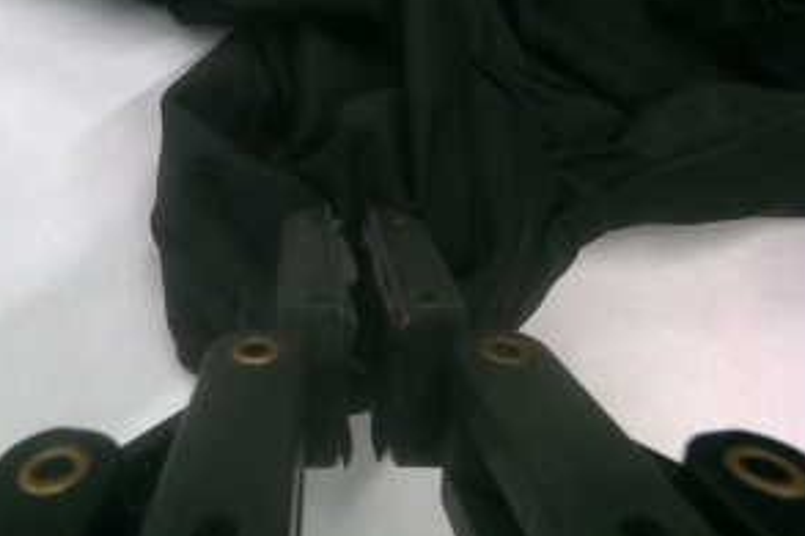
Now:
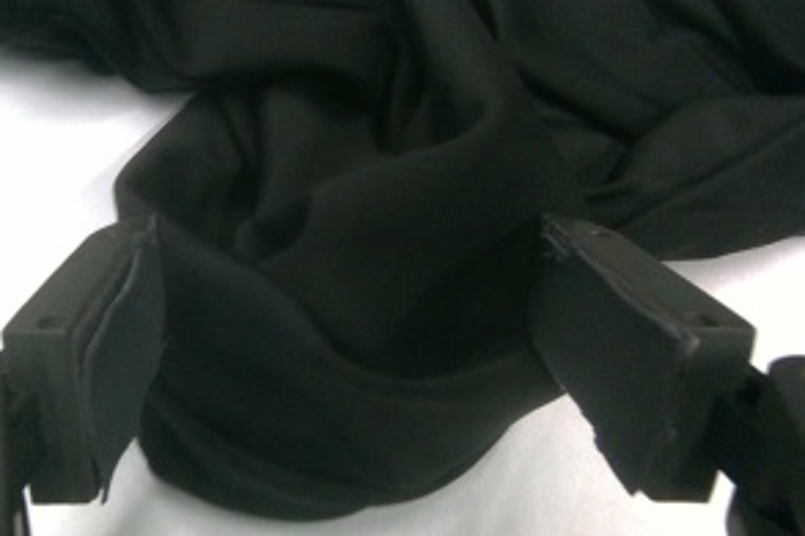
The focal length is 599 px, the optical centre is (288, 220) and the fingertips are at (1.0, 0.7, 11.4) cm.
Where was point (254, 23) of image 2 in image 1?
out of view
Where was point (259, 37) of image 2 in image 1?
out of view
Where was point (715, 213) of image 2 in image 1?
[700, 184]
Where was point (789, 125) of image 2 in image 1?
[779, 114]
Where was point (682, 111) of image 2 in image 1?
[682, 90]
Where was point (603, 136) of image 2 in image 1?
[607, 104]
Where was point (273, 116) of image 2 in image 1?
[307, 56]
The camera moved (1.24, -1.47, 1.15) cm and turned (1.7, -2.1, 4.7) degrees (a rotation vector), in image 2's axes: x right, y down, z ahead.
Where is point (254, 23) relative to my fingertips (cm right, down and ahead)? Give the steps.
Same point in image 1: out of view, so can't triangulate
Depth by eye ≈ 15.7 cm
Right of the camera = (x - centre x) × depth / focal length = (254 - 288) × 15.7 / 599 = -0.9 cm
Down from the camera = (y - centre y) × depth / focal length = (23 - 220) × 15.7 / 599 = -5.2 cm
From the fingertips = (right, down, depth) - fingertips = (-0.9, -5.2, 15.7) - (1.0, 0.7, 11.4) = (-1.9, -5.9, 4.3) cm
Between the fingers? no
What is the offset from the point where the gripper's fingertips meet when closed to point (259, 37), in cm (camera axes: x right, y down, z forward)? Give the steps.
Same point in image 1: out of view, so can't triangulate
Depth by eye ≈ 15.6 cm
Right of the camera = (x - centre x) × depth / focal length = (259 - 288) × 15.6 / 599 = -0.8 cm
Down from the camera = (y - centre y) × depth / focal length = (37 - 220) × 15.6 / 599 = -4.8 cm
From the fingertips = (right, down, depth) - fingertips = (-0.8, -4.8, 15.6) - (1.0, 0.7, 11.4) = (-1.8, -5.5, 4.2) cm
Between the fingers? no
